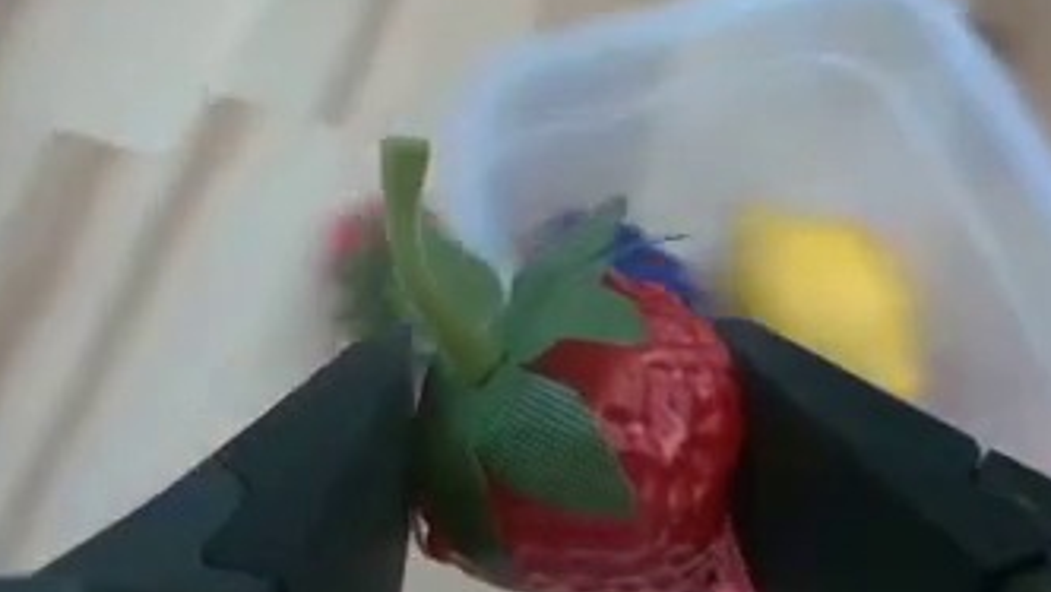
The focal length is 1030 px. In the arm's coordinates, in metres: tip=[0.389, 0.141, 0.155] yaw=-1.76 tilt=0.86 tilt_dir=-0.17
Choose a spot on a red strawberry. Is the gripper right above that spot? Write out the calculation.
Red strawberry: pixel (596, 438)
Going straight down, the gripper lands at: (566, 359)
Offset right in the image: about 0.001 m
Offset up in the image: about -0.013 m
Image right, in the arm's axes = (cos(yaw), sin(yaw)) = (cos(-1.76), sin(-1.76)) = (-0.188, -0.982)
Image up, in the arm's axes = (-sin(yaw), cos(yaw)) = (0.982, -0.188)
Move = offset right * image right + offset up * image up = 0.001 * (-0.188, -0.982) + (-0.013) * (0.982, -0.188) = (-0.013, 0.001) m
Target = tip + move = (0.389, 0.141) + (-0.013, 0.001) = (0.376, 0.142) m
Distance to move = sqrt((-0.013)^2 + 0.001^2) = 0.013 m
Lined up (within 0.02 m)? 0.013 < 0.02, so yes
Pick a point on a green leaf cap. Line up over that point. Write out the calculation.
Green leaf cap: pixel (479, 321)
Going straight down, the gripper lands at: (566, 359)
Offset right in the image: about -0.008 m
Offset up in the image: about -0.001 m
Image right, in the arm's axes = (cos(yaw), sin(yaw)) = (cos(-1.76), sin(-1.76)) = (-0.188, -0.982)
Image up, in the arm's axes = (-sin(yaw), cos(yaw)) = (0.982, -0.188)
Move = offset right * image right + offset up * image up = -0.008 * (-0.188, -0.982) + (-0.001) * (0.982, -0.188) = (0.001, 0.008) m
Target = tip + move = (0.389, 0.141) + (0.001, 0.008) = (0.390, 0.149) m
Distance to move = sqrt(0.001^2 + 0.008^2) = 0.008 m
Lined up already (within 0.02 m)? 0.008 < 0.02, so yes
